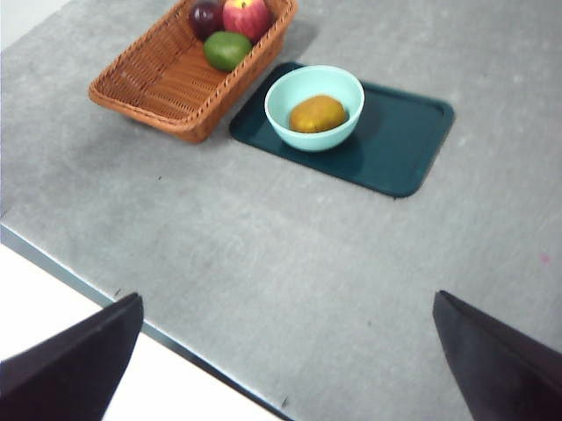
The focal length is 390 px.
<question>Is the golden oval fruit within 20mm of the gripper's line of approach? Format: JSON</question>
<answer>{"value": false}</answer>
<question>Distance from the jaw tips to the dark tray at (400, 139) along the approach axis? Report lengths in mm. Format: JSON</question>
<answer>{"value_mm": 391}</answer>
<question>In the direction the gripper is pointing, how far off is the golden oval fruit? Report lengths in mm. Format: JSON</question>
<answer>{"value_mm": 380}</answer>
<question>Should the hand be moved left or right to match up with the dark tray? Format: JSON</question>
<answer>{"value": "right"}</answer>
